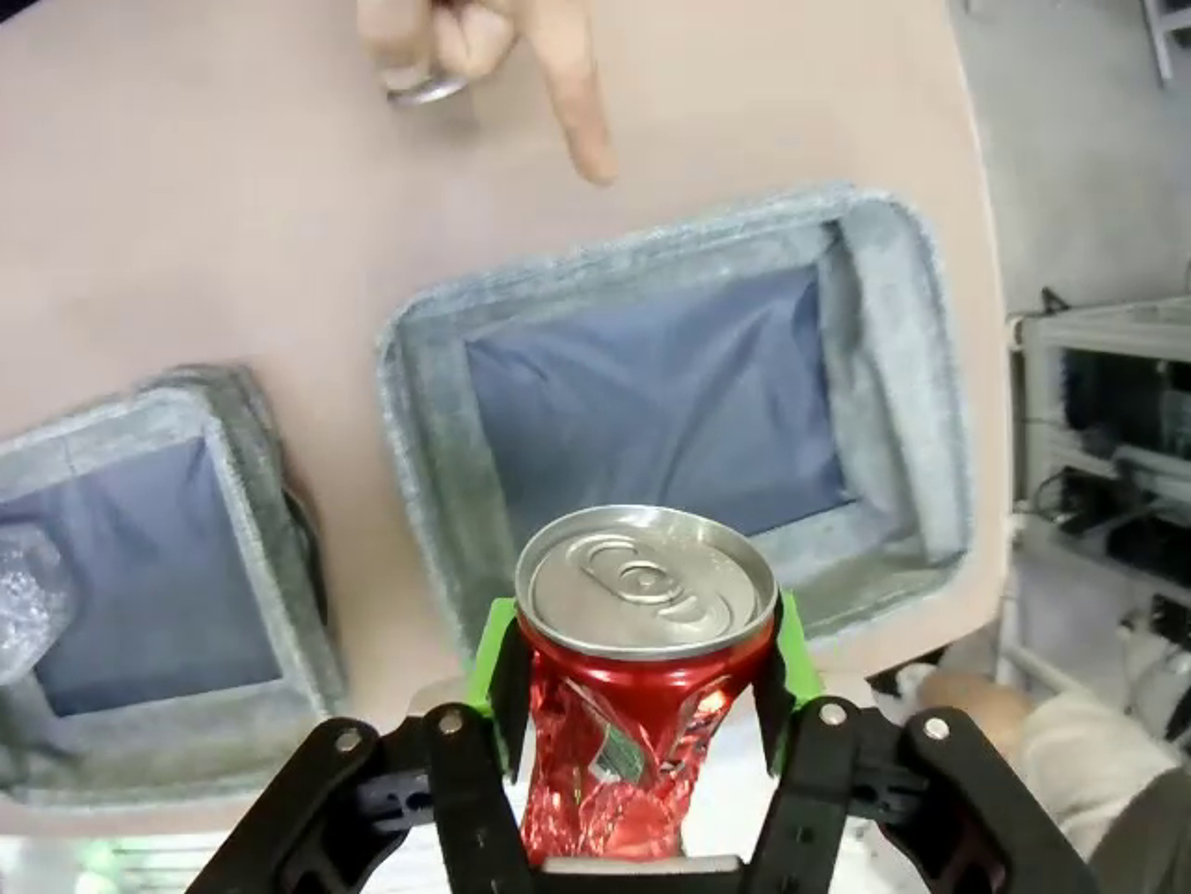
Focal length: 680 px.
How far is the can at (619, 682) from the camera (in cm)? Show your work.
Actual size ≈ 4.4 cm
Edge pixels: (532, 685), (753, 679)
Apparent size = √((753 - 532)² + (685 - 679)²) = 221 px
Depth = focal length · actual size / apparent size = 680 · 4.4 / 221 = 13.5 cm
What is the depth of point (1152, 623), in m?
1.064
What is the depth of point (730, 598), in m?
0.127
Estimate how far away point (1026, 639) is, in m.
1.647
